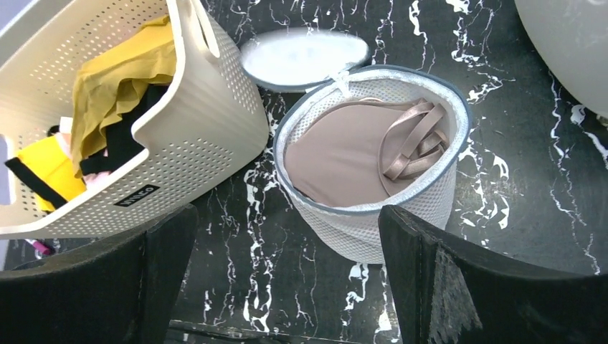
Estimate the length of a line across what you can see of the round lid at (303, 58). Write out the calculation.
Physical size ~ 15.2 cm
Opposite edges: (242, 62), (368, 55)
Size in pixels = sqrt((368 - 242)**2 + (62 - 55)**2) = 126 px
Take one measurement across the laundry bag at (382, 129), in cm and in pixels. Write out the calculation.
Physical size ~ 16.8 cm
Opposite edges: (275, 163), (467, 104)
Size in pixels = sqrt((467 - 275)**2 + (163 - 104)**2) = 201 px
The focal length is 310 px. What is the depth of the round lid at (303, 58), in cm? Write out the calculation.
Depth = focal length * physical size / size in pixels = 310 * 15.2 / 126 = 37.4 cm
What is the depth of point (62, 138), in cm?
45.5
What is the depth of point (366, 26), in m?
0.43
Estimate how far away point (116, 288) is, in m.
0.08
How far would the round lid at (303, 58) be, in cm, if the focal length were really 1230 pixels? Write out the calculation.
Depth = focal length * physical size / size in pixels = 1230 * 15.2 / 126 = 148.4 cm
